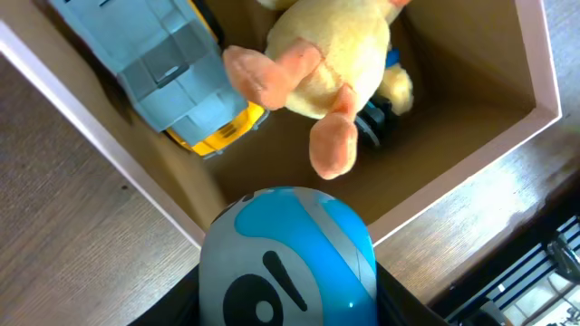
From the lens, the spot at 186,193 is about 14.9 centimetres away.
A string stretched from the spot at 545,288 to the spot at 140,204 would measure 45.3 centimetres.
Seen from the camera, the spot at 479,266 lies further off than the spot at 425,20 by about 13.7 centimetres.
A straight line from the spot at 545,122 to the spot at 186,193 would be 18.9 centimetres long.
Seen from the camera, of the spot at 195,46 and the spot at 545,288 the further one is the spot at 545,288.
